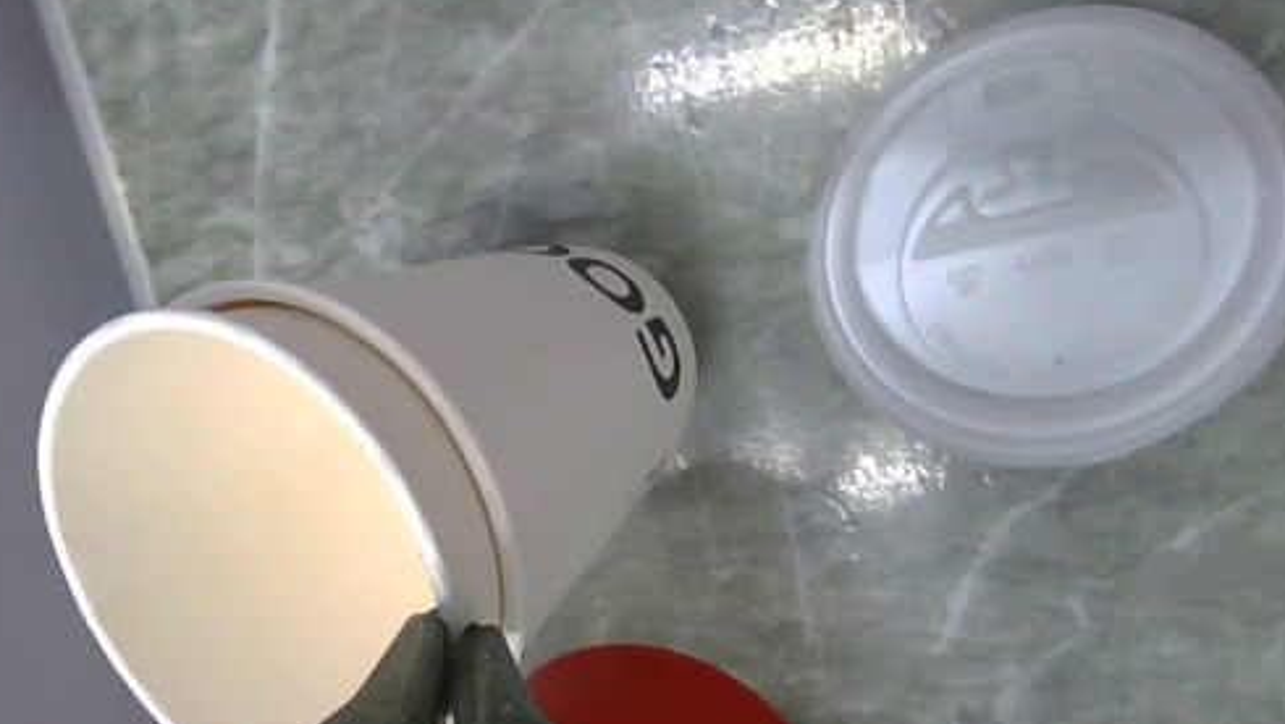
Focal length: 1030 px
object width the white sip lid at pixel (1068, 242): 92 mm
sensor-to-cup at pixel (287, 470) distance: 196 mm
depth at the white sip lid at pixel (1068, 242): 215 mm
